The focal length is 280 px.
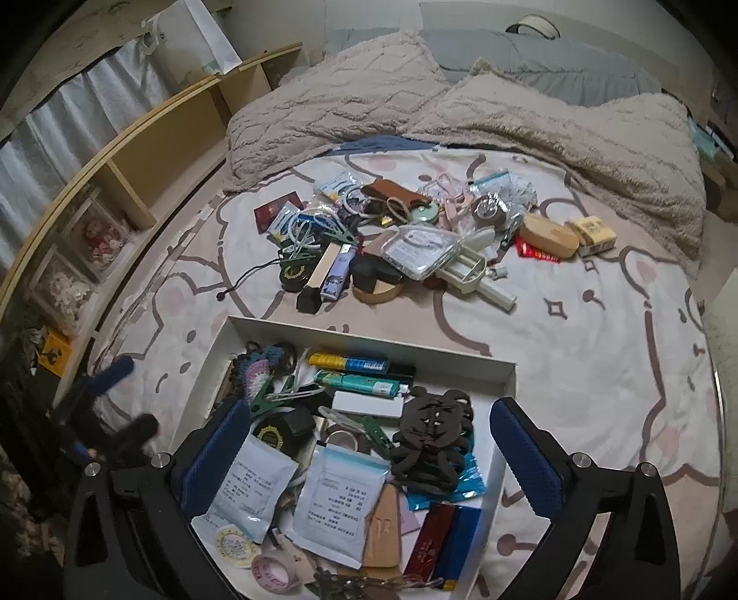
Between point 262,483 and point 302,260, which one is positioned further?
point 302,260

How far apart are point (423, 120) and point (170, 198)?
74.3 centimetres

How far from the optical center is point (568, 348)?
9.68 inches

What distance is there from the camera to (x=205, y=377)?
27.7 cm

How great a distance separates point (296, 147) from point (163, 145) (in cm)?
60.7

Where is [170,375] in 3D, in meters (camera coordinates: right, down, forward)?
(-0.282, 0.084, 0.322)

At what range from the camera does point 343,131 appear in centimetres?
58.0

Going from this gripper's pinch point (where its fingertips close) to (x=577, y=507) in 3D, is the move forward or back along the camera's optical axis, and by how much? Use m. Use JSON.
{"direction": "back", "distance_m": 0.083}

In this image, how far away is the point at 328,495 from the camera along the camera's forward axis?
19.3cm

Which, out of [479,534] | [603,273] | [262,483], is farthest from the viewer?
[603,273]

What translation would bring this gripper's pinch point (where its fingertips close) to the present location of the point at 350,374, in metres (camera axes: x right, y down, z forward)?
(-0.021, 0.018, 0.137)

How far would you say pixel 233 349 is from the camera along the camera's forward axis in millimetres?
311

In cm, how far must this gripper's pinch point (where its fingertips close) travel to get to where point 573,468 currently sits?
9.2

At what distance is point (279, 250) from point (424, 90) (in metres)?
0.590

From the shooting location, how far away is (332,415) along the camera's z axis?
0.248 meters

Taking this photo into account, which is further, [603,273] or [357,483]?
[603,273]

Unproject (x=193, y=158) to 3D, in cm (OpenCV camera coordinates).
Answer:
(-68.4, -60.9, 81.6)

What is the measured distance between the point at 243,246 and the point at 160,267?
0.640 ft

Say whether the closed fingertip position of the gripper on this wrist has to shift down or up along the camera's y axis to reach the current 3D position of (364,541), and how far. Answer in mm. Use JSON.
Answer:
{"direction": "down", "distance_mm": 132}

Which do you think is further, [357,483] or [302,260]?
[302,260]

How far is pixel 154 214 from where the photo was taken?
2.057 feet

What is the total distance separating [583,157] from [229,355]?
24.26 inches

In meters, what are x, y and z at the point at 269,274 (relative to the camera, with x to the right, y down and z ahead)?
(-0.151, -0.063, 0.403)

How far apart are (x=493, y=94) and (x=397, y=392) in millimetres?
681

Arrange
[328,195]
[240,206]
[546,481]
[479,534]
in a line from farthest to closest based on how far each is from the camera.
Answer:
[240,206], [328,195], [479,534], [546,481]

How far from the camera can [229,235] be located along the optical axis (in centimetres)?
47.0

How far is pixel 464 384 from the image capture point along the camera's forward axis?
244mm
